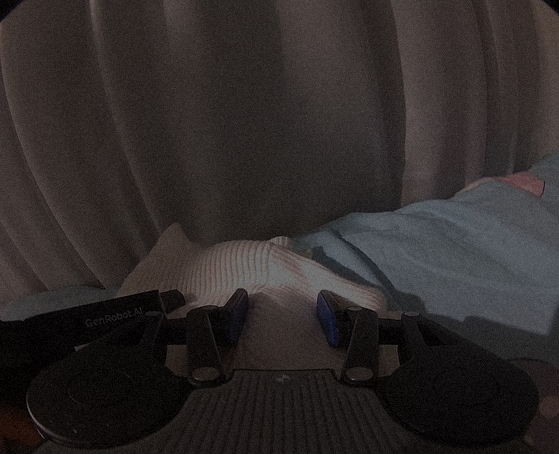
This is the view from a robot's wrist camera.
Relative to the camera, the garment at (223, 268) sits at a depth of 7in.
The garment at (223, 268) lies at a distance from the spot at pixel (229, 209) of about 8in.
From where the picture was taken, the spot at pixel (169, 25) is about 8in away.
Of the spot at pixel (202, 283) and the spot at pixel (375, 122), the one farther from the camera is the spot at pixel (375, 122).
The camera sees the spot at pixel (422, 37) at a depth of 8in.
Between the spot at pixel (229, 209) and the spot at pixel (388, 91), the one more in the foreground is the spot at pixel (388, 91).
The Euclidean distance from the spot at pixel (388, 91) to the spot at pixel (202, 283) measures 12in.
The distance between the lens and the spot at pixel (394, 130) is 12in.
